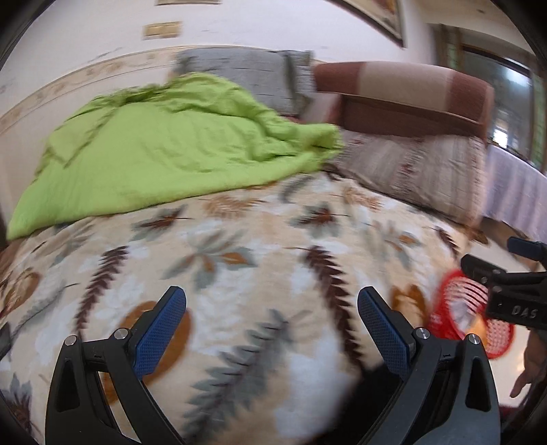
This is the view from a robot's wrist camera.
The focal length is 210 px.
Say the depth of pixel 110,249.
0.328 metres
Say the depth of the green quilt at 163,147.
0.550 metres
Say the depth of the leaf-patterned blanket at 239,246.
0.364 metres
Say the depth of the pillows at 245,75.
0.734 metres
